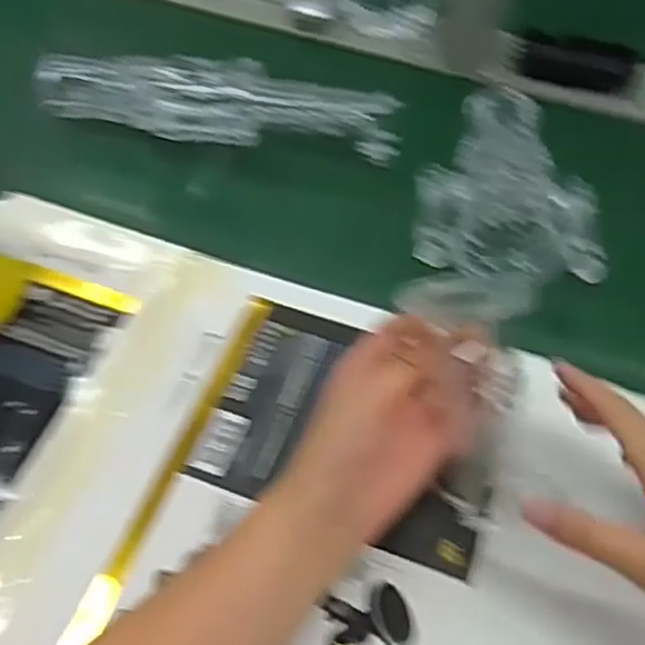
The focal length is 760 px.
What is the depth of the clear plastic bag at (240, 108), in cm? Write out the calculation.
Edges: (33, 69), (395, 113)
Actual size: about 30.7 cm
Apparent size = sqrt((395 - 33)^2 + (113 - 69)^2) = 365 px
Depth = focal length * actual size / apparent size = 760 * 30.7 / 365 = 63.9 cm
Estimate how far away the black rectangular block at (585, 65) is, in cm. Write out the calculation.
Edges: (520, 53), (634, 72)
Actual size: about 11.1 cm
Apparent size = sqrt((634 - 520)^2 + (72 - 53)^2) = 116 px
Depth = focal length * actual size / apparent size = 760 * 11.1 / 116 = 72.7 cm
